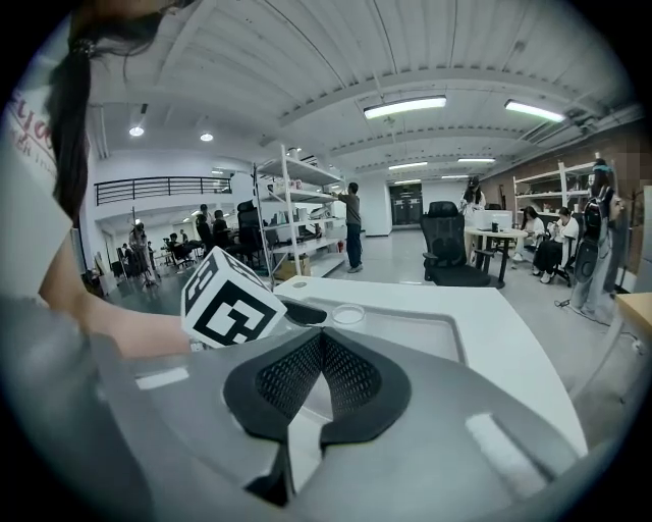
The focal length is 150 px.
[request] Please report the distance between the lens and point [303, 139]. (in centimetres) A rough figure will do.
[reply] 249 cm.
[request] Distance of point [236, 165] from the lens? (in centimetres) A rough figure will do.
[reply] 624 cm.
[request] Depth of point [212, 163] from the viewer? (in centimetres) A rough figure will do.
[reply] 530 cm.
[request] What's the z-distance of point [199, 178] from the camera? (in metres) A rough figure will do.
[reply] 5.07 m.
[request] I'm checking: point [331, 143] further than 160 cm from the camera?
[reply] Yes.
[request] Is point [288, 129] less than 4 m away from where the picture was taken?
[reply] Yes.
